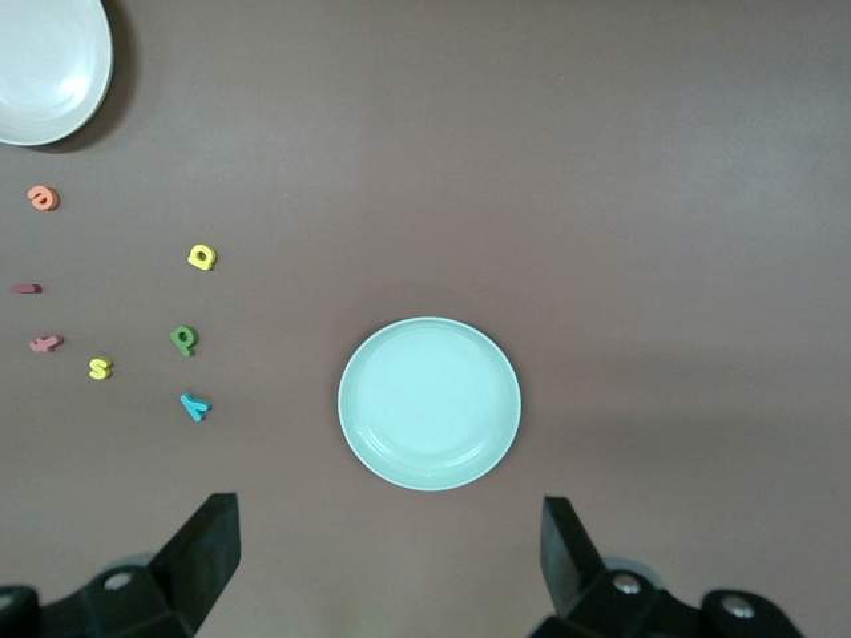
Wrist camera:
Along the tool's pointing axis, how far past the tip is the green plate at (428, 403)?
about 41 centimetres
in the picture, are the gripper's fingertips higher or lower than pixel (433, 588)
higher
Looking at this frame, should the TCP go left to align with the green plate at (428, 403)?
no
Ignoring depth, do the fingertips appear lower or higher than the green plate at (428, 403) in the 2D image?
lower
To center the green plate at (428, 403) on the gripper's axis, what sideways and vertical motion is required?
1 centimetre right / 8 centimetres down
